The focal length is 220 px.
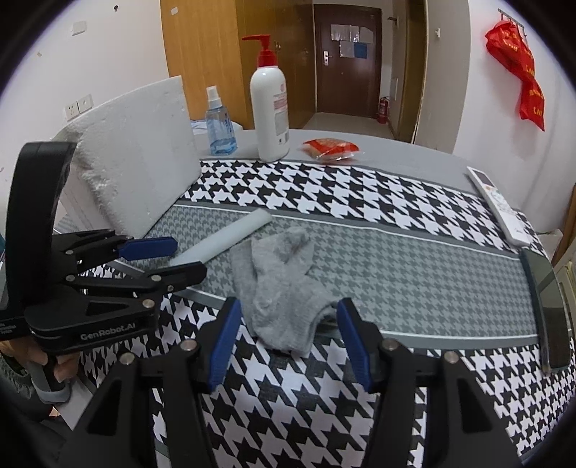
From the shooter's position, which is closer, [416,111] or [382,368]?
[382,368]

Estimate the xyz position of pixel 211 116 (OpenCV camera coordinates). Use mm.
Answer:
(-130, -215, 309)

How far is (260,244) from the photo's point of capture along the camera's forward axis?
0.167 metres

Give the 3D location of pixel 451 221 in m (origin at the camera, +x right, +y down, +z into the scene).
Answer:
(0.196, -0.028, 0.211)

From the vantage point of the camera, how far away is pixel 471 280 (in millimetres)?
156

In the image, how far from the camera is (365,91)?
108.12 inches

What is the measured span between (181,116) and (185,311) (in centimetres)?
24.1

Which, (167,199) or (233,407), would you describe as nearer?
(233,407)

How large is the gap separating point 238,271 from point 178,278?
0.161 ft

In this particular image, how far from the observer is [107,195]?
0.520ft

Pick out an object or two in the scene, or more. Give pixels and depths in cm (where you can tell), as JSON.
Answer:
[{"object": "remote", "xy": [496, 201]}, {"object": "dark phone", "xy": [550, 305]}, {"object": "blue spray bottle", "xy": [220, 125], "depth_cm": 32.4}, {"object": "white pump bottle", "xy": [269, 108], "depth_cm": 25.6}, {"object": "sock", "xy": [277, 284], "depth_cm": 14.4}, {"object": "red snack packet", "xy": [331, 147], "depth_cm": 29.7}]

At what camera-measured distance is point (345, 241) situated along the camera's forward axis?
200 millimetres

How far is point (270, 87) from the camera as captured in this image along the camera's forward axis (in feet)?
0.780

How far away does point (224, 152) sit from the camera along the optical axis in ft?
1.162

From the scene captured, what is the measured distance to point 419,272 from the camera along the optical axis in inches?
6.67

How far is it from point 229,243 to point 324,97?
378.1 cm

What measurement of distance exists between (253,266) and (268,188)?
133 mm

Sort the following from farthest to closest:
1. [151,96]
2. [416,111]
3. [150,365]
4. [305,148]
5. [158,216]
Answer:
[416,111] → [305,148] → [158,216] → [151,96] → [150,365]
